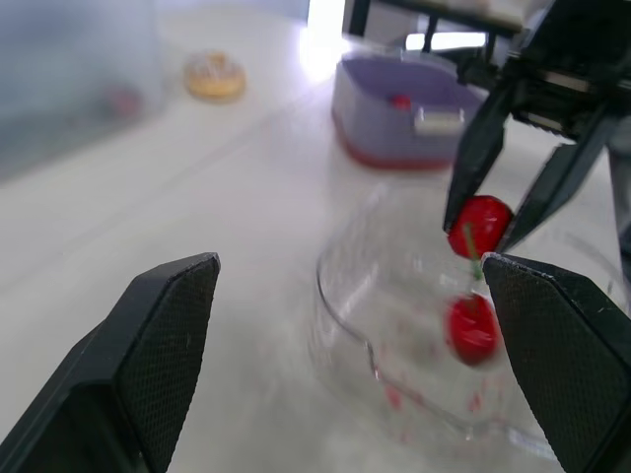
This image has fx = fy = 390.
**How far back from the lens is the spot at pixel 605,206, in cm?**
The spot at pixel 605,206 sits about 41.3 cm away.

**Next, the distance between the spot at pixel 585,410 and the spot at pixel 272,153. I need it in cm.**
Estimated: 39.8 cm.

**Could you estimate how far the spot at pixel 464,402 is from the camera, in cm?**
Roughly 22.9 cm.

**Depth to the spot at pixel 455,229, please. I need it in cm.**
Somewhere near 16.9 cm.

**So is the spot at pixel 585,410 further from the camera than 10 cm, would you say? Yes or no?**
no

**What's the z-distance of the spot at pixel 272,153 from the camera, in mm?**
431 mm, roughly.

